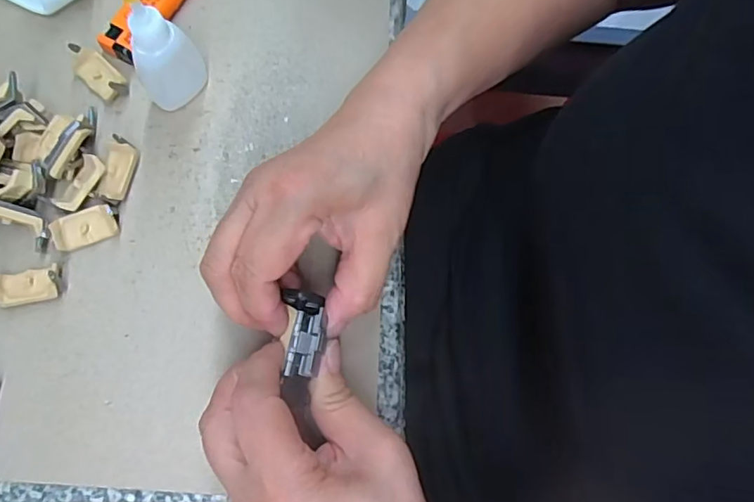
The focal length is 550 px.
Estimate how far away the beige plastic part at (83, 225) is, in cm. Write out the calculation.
Opposite edges: (51, 240), (116, 217)
True span ≈ 3.6 cm
Apparent span = √((116 - 51)² + (240 - 217)²) = 69 px
Depth = focal length × true span / apparent span = 550 × 3.6 / 69 = 28.7 cm
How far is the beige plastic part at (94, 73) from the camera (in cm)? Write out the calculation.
Opposite edges: (68, 44), (120, 95)
True span ≈ 4.1 cm
Apparent span = √((120 - 68)² + (95 - 44)²) = 73 px
Depth = focal length × true span / apparent span = 550 × 4.1 / 73 = 30.9 cm
